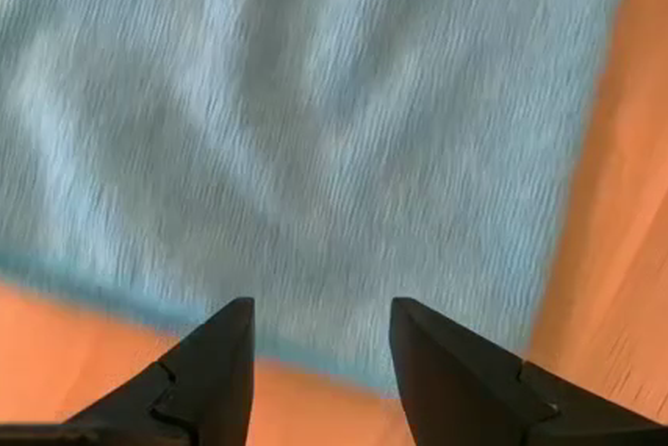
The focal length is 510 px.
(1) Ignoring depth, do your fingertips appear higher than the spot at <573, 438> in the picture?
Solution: Yes.
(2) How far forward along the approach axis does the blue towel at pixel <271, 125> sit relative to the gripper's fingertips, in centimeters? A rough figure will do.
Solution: ~5 cm.
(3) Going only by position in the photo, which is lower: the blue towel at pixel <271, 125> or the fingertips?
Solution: The fingertips.
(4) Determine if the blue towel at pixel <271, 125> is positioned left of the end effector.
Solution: Yes.
